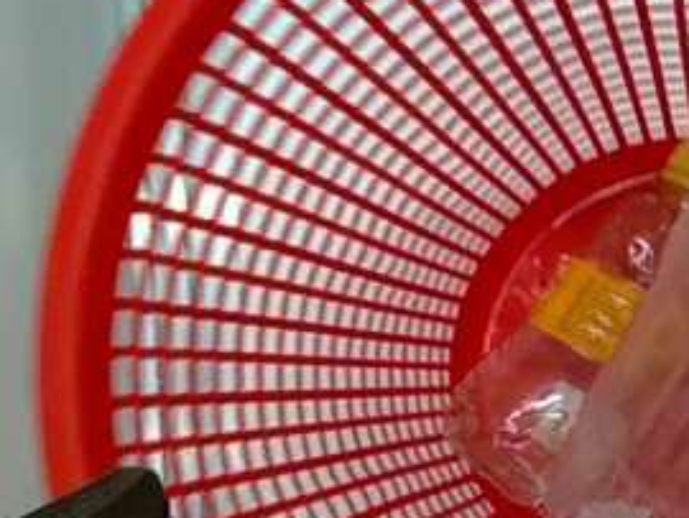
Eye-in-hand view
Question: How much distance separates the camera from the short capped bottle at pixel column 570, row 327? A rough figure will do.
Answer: About 36 cm from the camera.

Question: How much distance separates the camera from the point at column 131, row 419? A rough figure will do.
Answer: It's 24 cm away.

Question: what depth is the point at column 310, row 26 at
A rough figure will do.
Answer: That's 25 cm.

